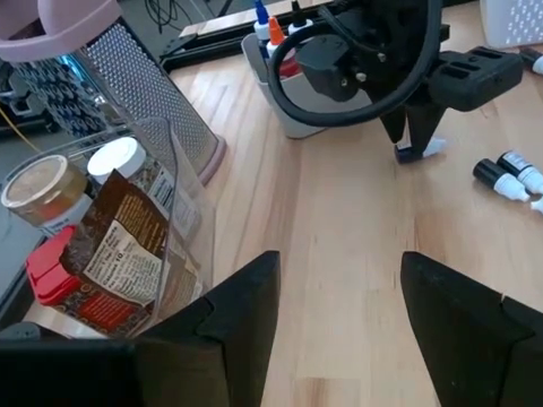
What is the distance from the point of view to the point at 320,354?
256mm

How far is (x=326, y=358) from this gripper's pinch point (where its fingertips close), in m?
0.170

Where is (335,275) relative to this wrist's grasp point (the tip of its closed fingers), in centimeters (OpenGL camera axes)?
(3.0, -3.8, -18.4)

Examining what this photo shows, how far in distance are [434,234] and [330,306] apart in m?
0.102

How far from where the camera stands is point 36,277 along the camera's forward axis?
283 millimetres

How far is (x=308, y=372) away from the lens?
0.823 feet

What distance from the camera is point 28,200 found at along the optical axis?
30.4cm

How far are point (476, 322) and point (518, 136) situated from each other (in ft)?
1.075

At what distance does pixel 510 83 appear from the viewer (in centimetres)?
21.5

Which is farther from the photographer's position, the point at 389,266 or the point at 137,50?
the point at 137,50

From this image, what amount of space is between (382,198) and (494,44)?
0.254 m

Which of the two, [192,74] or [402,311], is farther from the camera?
[192,74]

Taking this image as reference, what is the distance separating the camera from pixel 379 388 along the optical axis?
227 mm

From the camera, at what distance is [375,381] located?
23.1 centimetres

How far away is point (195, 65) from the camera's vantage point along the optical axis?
2.140 ft

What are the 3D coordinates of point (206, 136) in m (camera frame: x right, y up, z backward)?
(-0.074, 0.078, -0.435)

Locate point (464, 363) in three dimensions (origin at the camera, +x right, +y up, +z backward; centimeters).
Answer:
(3.8, -3.2, -6.8)

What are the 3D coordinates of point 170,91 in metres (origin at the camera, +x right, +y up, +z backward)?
(-0.103, 0.116, -0.389)

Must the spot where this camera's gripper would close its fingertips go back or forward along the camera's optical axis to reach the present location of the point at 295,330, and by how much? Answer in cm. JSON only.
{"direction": "forward", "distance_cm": 16.6}

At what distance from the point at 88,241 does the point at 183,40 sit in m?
0.558

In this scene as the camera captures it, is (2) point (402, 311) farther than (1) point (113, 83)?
No

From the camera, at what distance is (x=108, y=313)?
271mm

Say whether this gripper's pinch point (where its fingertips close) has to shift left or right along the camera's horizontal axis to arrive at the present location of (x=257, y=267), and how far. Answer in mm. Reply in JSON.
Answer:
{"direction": "left", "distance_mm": 25}

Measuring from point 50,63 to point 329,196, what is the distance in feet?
0.883

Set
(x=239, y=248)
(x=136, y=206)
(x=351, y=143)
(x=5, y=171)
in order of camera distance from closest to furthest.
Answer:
(x=136, y=206), (x=239, y=248), (x=351, y=143), (x=5, y=171)

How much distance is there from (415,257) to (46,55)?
0.338 metres

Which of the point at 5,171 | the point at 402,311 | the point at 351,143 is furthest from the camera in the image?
the point at 5,171
